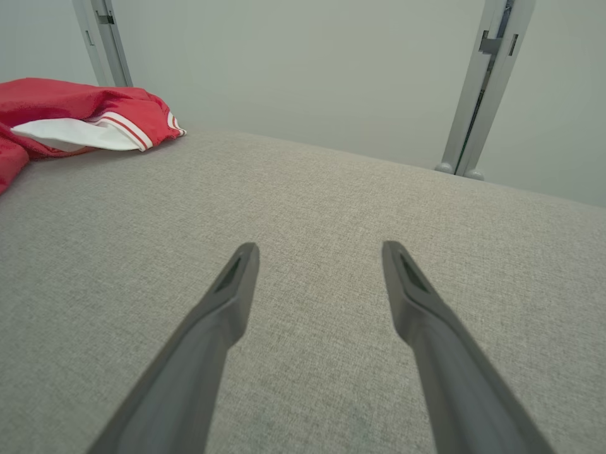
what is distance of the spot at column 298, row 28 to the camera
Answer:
Around 68.1 centimetres
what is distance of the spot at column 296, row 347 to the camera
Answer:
Around 18.0 centimetres
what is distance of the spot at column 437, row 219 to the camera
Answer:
Around 27.8 centimetres
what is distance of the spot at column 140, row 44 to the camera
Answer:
Around 88.6 centimetres
